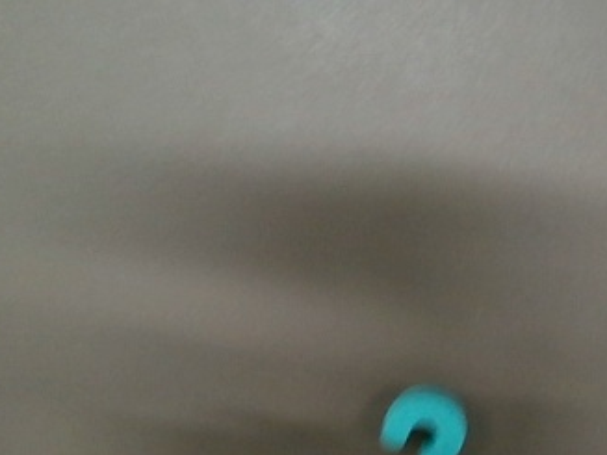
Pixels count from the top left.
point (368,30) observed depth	21 cm
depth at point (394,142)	21 cm
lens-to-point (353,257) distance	22 cm
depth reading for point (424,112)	21 cm
